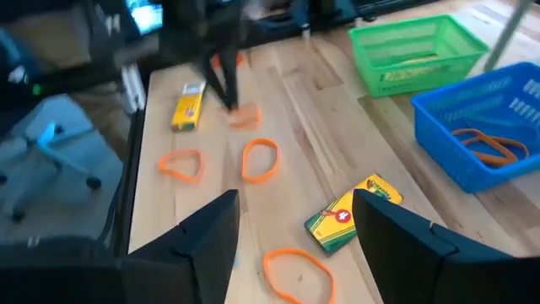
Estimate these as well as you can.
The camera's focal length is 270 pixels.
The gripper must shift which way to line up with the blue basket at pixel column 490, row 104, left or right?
Hmm, right.
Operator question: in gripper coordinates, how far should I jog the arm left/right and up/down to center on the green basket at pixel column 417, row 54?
It's 21.9 cm right and 4.8 cm up in the gripper's frame.
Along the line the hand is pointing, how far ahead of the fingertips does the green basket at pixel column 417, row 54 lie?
37.2 cm along the approach axis.
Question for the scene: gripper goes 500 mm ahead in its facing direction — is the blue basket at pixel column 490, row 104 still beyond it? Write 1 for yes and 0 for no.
0
